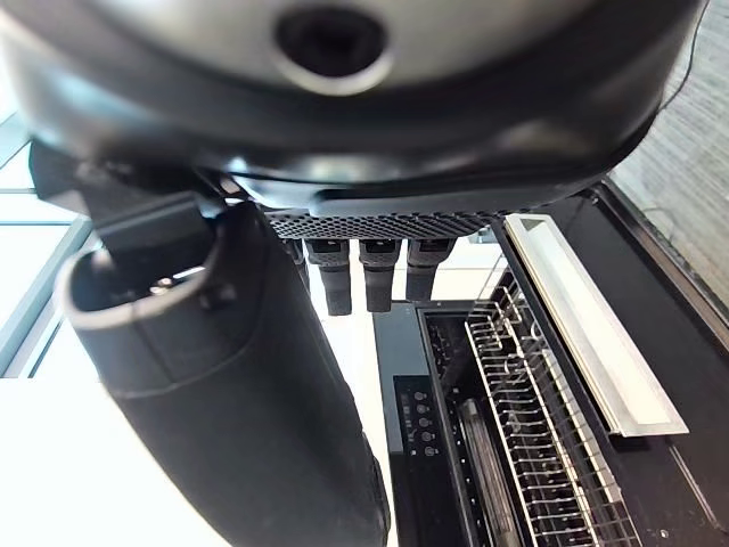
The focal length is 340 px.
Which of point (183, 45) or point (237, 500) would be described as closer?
point (183, 45)

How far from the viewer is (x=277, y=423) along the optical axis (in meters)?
0.058

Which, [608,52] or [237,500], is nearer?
[608,52]

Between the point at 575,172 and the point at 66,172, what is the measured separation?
0.076 meters

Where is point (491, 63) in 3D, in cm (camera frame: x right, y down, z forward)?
(1.5, -2.7, 4.1)

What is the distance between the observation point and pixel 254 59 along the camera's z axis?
0.039m

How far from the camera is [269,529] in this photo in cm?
6.8

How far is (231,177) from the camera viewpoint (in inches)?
2.07

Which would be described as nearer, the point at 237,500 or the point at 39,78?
the point at 39,78

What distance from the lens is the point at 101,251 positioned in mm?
52

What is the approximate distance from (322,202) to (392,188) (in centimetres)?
1.3

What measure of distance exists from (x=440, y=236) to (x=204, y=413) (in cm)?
8.9

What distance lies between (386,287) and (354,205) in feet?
0.394

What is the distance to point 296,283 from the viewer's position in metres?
0.063

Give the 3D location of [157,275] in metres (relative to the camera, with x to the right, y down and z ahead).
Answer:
(-0.033, -0.002, 0.054)

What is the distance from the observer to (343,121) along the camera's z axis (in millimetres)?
46

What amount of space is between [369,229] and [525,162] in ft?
0.197

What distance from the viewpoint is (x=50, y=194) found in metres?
0.049

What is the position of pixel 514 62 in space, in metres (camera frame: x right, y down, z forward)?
(0.018, -0.027, 0.041)

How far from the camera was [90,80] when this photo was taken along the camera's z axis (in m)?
0.041
